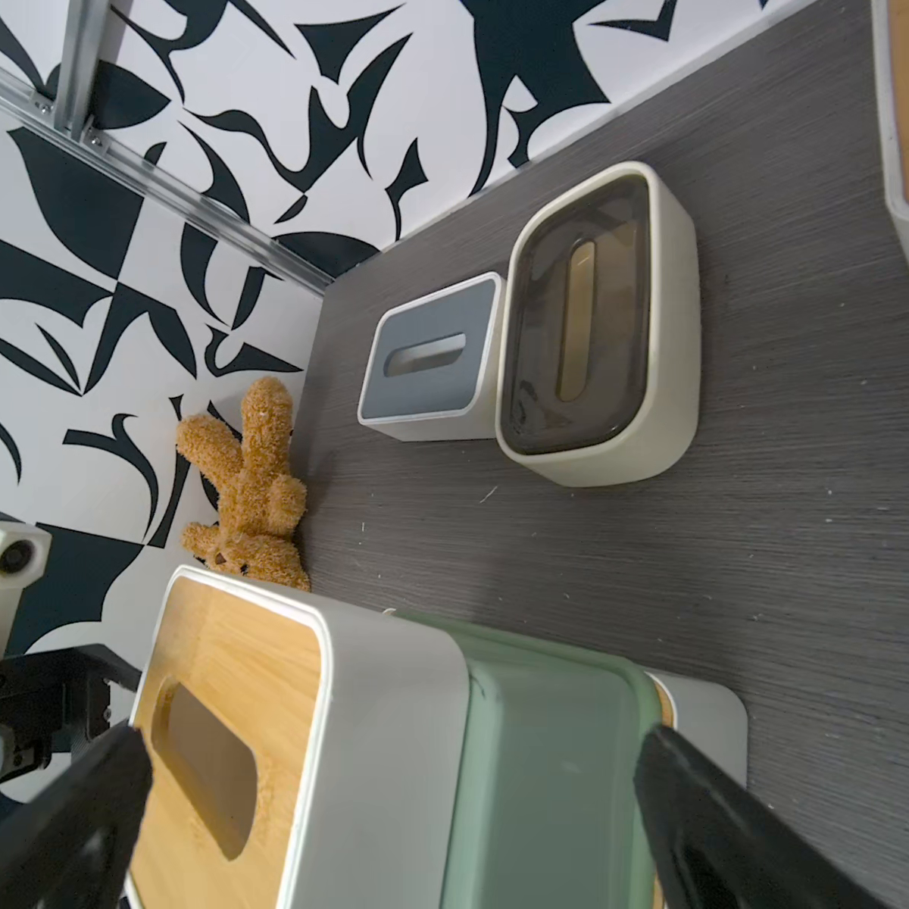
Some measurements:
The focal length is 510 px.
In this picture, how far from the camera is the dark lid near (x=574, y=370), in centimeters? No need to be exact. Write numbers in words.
thirty-four centimetres

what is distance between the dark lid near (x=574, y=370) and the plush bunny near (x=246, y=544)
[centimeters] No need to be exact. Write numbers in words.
forty-six centimetres

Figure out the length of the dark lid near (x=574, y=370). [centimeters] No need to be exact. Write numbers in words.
eighteen centimetres

